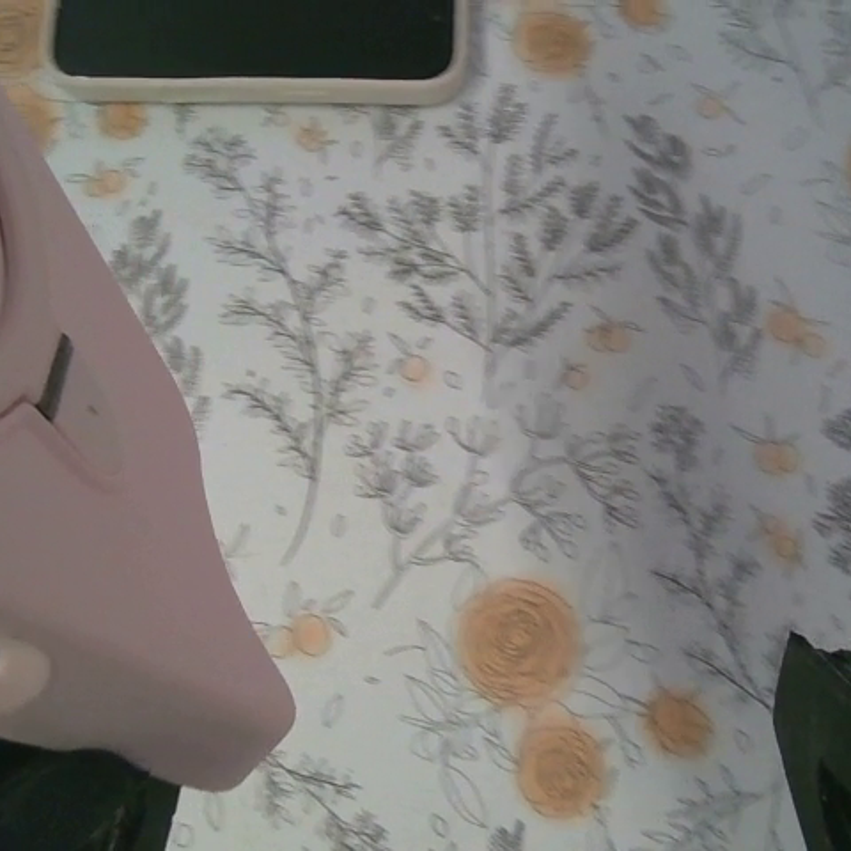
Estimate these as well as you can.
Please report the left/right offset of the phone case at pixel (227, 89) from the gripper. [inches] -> 3.9 inches to the left.
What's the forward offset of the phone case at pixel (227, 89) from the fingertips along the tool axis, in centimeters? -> 22.5 centimeters.
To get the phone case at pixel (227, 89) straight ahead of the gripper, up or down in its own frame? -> Up.
